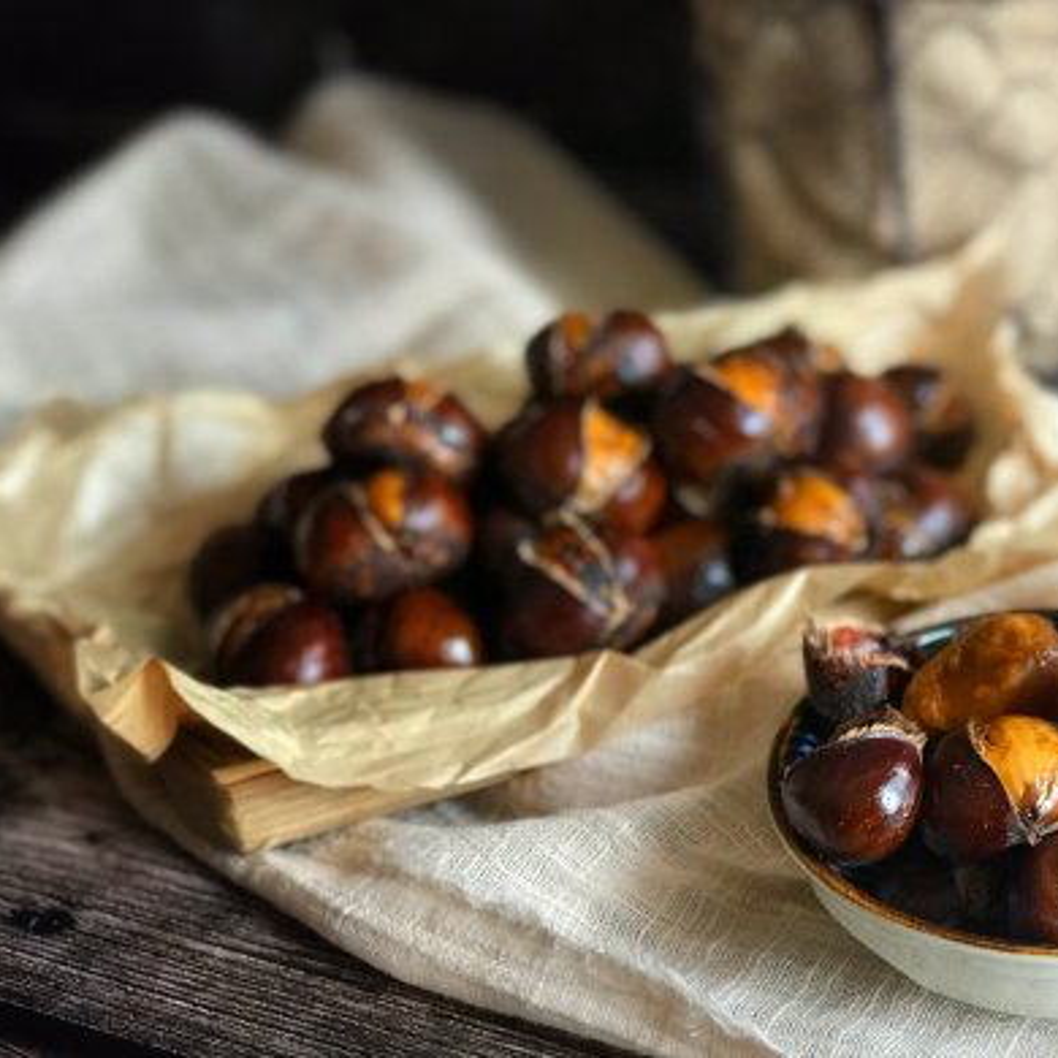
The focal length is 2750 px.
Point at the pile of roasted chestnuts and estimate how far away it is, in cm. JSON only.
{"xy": [579, 503], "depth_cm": 58.4}
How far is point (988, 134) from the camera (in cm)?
75.8
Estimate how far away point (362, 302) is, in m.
0.80
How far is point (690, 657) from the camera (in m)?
0.57
